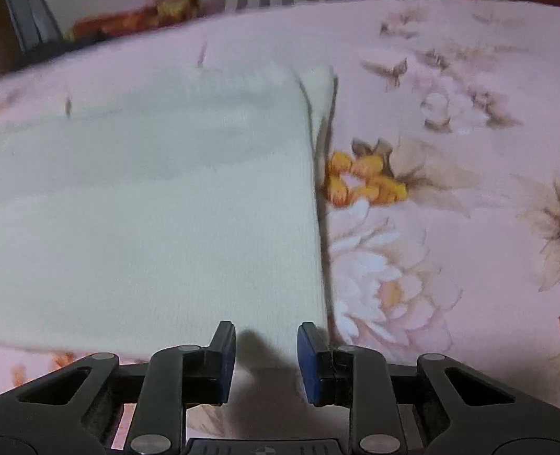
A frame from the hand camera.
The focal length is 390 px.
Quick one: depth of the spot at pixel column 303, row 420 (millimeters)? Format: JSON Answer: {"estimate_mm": 148}
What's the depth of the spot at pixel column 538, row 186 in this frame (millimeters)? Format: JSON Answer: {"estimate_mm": 218}
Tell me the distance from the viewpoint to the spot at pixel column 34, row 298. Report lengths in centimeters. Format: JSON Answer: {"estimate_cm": 20.8}
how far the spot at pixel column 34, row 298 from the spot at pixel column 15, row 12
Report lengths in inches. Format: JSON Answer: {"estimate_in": 81.0}
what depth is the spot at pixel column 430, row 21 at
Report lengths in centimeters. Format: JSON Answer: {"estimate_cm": 41.9}
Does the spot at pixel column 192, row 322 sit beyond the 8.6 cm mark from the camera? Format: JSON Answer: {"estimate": true}
